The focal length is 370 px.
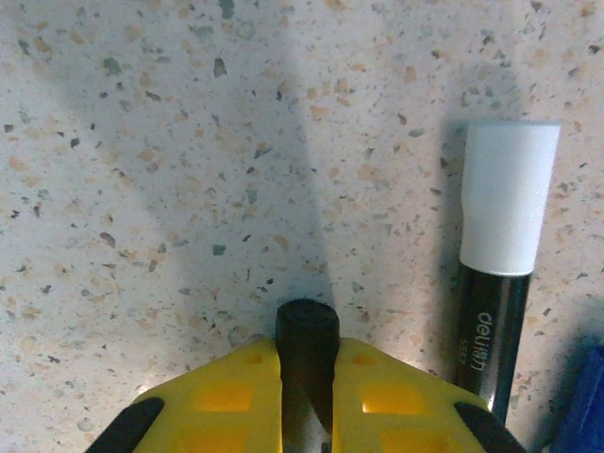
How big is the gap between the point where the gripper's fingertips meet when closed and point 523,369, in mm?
59

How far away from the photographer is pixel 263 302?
0.091 meters

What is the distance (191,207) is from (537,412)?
109 millimetres

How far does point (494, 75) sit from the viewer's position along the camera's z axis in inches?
3.11

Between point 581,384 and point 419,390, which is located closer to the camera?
point 419,390

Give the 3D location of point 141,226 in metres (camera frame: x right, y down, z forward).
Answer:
(-0.037, 0.000, 0.085)

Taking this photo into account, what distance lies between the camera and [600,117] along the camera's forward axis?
82 millimetres

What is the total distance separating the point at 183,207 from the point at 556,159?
3.41 inches

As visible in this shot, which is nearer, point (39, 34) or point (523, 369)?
point (39, 34)

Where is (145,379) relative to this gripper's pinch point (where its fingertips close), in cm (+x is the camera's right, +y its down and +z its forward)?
(-4.2, 0.6, 0.2)

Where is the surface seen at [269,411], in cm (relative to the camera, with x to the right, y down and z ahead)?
(-0.6, 3.1, 6.2)

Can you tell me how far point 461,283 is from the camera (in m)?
0.081

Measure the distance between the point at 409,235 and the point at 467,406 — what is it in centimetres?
3.9

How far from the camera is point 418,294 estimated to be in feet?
0.300

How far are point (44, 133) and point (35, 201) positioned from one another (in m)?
0.016

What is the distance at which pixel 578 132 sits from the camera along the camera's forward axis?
8.3cm

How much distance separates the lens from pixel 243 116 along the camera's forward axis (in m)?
0.079

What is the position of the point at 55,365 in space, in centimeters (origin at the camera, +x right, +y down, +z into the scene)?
(-6.3, 3.6, 9.3)

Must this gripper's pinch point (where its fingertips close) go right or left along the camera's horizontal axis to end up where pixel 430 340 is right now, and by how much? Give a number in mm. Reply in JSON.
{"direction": "right", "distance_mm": 32}

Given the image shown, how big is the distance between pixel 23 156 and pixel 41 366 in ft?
0.174

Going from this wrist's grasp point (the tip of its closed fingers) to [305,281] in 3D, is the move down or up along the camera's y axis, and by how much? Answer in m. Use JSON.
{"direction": "up", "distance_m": 0.021}

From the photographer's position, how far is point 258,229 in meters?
0.086

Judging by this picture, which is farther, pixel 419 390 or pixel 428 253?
pixel 428 253

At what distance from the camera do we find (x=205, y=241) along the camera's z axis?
0.282 ft
